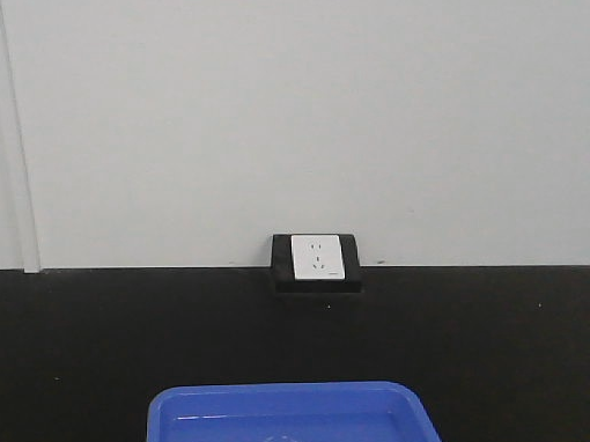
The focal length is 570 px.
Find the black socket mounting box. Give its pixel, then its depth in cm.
(302, 264), 97.1 cm
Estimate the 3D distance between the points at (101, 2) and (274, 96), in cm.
30.3
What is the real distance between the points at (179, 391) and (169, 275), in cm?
35.6
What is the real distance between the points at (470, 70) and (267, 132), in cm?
33.7
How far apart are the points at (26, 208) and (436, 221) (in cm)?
72.8
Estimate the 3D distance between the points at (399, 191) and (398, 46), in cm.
24.5
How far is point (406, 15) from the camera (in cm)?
88.1
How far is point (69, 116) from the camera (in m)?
0.930
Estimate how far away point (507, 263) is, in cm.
105.7
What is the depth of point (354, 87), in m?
0.921
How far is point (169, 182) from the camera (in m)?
0.982
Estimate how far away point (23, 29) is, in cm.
87.7
